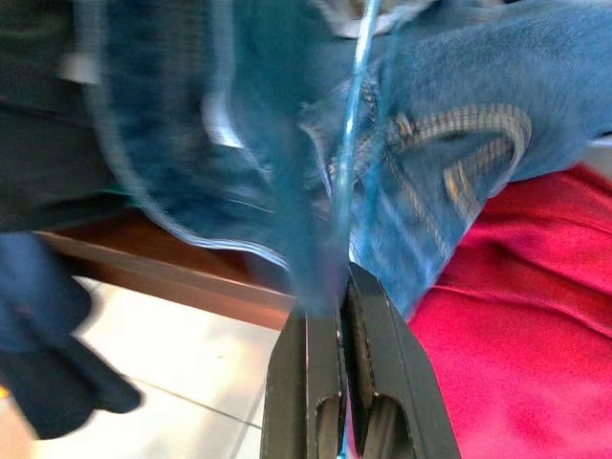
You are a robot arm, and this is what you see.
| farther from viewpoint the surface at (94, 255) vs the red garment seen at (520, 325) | The surface at (94, 255). |
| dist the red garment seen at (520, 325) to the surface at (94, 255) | 24.0 cm. |
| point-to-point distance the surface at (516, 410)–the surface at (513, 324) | 3.7 cm. |
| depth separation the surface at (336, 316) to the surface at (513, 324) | 9.2 cm. |
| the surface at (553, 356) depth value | 16.3 cm. |
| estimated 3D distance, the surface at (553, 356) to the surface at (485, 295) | 3.5 cm. |
